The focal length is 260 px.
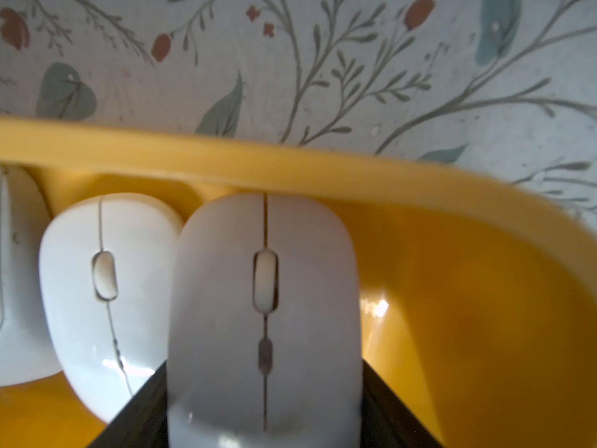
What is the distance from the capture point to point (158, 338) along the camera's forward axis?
90mm

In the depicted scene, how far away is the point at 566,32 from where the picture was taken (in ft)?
0.309

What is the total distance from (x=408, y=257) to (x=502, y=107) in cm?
5.8

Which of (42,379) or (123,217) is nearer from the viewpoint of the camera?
(123,217)

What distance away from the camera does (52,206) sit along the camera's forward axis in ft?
0.316

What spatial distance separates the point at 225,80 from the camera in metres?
0.092

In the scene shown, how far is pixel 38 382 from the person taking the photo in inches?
5.10

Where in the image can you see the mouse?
(264, 316)

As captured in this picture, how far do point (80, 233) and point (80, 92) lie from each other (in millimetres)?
51

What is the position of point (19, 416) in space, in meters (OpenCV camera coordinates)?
(-0.150, 0.097, 0.123)

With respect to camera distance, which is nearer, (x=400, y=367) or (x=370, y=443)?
(x=370, y=443)

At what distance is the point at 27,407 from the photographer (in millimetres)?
126

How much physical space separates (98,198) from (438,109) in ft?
0.412

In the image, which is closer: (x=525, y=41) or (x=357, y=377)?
(x=357, y=377)

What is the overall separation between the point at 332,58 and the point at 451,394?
11.2cm

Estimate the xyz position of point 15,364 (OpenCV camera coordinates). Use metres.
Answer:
(-0.109, 0.051, 0.088)

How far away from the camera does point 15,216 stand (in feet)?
0.264

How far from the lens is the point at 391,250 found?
4.28 inches
